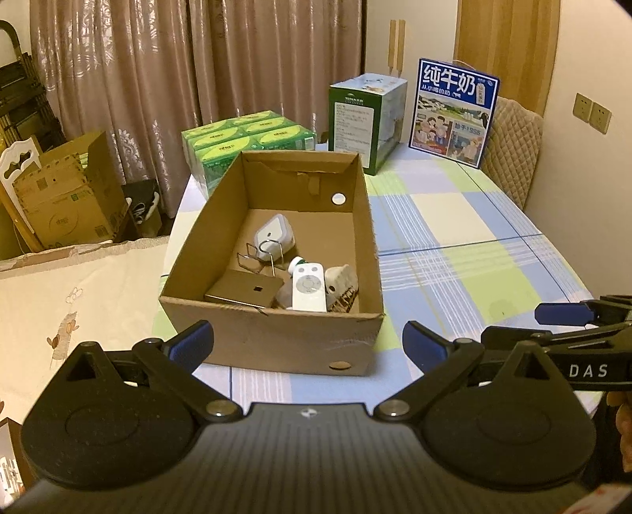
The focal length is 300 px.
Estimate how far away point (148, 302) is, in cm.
72.5
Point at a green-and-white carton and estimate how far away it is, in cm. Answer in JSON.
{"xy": [363, 119], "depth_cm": 59.8}
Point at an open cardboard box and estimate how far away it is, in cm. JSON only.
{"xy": [277, 340], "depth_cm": 27.9}
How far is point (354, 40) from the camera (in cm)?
125.1
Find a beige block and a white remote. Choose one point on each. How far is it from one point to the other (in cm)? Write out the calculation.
Beige block: pixel (343, 279), depth ≈ 38.9 cm
White remote: pixel (309, 291), depth ≈ 36.9 cm
Gap in the image plane ≈ 4.6 cm
Depth gap = 38.9 − 36.9 = 2.0 cm
Straight-line distance = √(gap in the image plane² + depth gap²) = √(4.6² + 2.0²) = 5.0 cm
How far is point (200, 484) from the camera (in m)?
0.037
